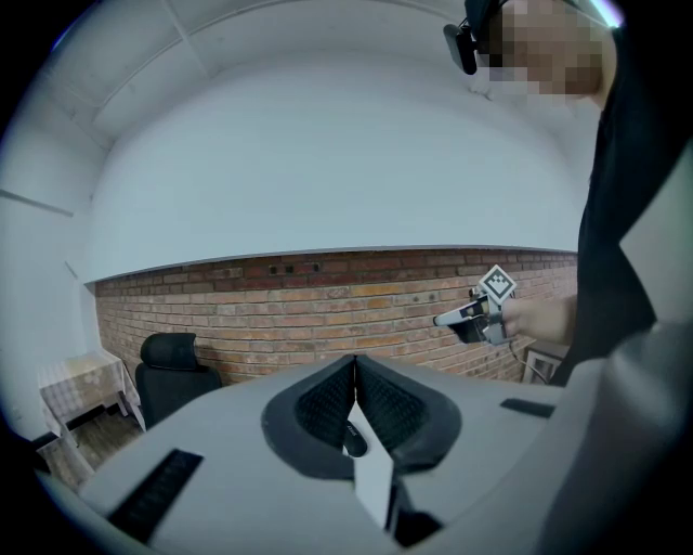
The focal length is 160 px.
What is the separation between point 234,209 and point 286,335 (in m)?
0.579

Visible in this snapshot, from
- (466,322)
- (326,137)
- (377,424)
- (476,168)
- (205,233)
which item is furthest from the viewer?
(476,168)

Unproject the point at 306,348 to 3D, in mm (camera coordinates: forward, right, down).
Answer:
(691, -187, 325)

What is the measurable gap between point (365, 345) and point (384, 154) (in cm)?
85.2

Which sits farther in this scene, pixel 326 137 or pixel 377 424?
pixel 326 137

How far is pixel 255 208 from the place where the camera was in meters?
0.558

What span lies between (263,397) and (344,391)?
5.4cm

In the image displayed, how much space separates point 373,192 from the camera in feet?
1.938

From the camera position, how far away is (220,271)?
67.4 cm

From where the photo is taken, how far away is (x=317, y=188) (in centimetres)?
57.7

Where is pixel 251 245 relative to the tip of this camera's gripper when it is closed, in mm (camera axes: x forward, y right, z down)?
(442, -368, -170)

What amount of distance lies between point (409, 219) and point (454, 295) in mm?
464

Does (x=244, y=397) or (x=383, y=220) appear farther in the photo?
(x=383, y=220)

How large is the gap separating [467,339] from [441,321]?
0.289 feet

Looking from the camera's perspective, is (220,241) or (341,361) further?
(220,241)

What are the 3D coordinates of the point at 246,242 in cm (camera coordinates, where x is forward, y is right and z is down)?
(55.1, -38.4, -13.0)

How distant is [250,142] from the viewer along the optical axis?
0.564 m

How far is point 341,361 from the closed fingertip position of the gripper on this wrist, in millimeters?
19

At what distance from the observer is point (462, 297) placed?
2.464 feet

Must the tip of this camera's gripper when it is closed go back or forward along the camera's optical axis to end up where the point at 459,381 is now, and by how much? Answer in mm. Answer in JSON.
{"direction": "back", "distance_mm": 47}

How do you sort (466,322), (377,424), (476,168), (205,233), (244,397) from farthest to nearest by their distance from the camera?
(476,168), (205,233), (466,322), (377,424), (244,397)

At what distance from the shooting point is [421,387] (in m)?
0.062

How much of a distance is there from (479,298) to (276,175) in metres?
0.784

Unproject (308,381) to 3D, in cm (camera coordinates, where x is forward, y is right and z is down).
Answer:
(7.1, -2.0, 5.1)

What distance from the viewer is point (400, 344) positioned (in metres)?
0.720

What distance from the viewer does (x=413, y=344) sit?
0.724 meters

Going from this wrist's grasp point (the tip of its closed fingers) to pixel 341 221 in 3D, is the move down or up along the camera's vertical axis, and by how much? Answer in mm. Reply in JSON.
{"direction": "up", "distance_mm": 255}
